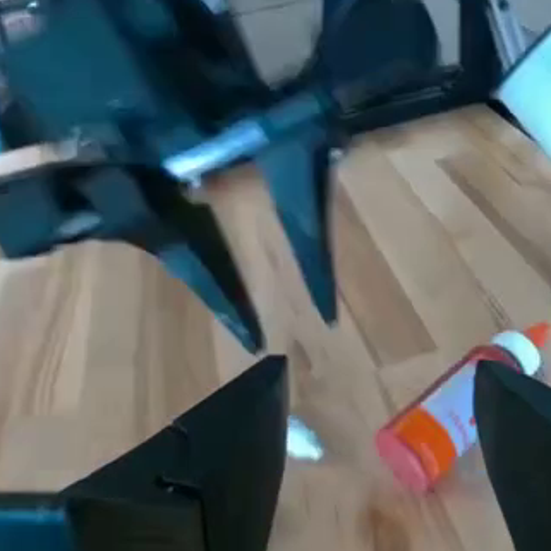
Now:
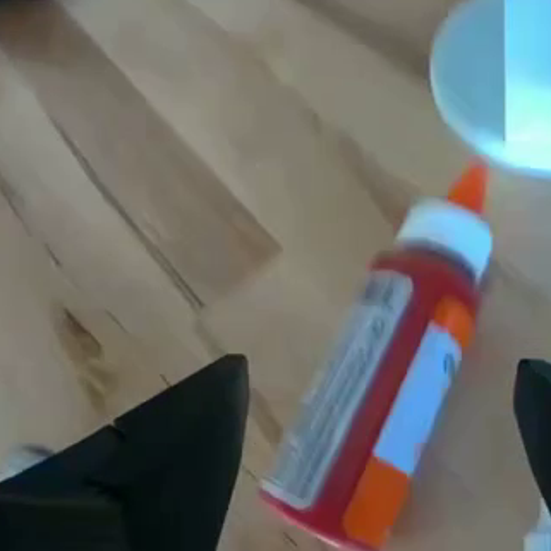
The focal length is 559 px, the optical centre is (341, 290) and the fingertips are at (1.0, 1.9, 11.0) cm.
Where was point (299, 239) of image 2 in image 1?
[451, 347]
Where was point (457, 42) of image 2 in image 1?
out of view
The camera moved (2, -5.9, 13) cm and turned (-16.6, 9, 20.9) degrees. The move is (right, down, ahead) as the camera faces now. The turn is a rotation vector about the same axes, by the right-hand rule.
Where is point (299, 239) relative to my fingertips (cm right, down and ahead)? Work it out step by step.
In image 1: (451, 347)
Lens distortion: small
With the camera's turn undone = (451, 347) rotated by (16.6, -9, -20.9) degrees = (348, 160)
Parallax in y = 160 − 239 = -79 px
Pixels from centre = 160 − 290 = -130 px
Depth = (focal length × move down − pixels from centre × move ahead) ÷ parallax = (559 × (-5.9) − (-130) × 13) ÷ (-79) = (-3298.1 − (-1690)) ÷ (-79) = -1608.1 ÷ (-79) = 20.4 cm
Right of the camera = (x − centre x) × depth ÷ focal length = (299 − 341) × 20.4 ÷ 559 = -1.5 cm
Down from the camera = (y − centre y) × depth ÷ focal length = (239 − 290) × 20.4 ÷ 559 = -1.9 cm
From the fingertips = (right, down, depth) − fingertips = (-1.5, -1.9, 20.4) − (1.0, 1.9, 11.0) = (-2.5, -3.8, 9.4) cm
Between the fingers? no
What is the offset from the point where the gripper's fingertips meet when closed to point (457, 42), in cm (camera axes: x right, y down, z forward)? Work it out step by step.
In image 1: out of view, so can't triangulate
Depth by eye ≈ 22.1 cm
Right of the camera = (x − centre x) × depth ÷ focal length = (457 − 341) × 22.1 ÷ 559 = 4.6 cm
Down from the camera = (y − centre y) × depth ÷ focal length = (42 − 290) × 22.1 ÷ 559 = -9.8 cm
From the fingertips = (right, down, depth) − fingertips = (4.6, -9.8, 22.1) − (1.0, 1.9, 11.0) = (3.6, -11.7, 11.1) cm
Between the fingers? no
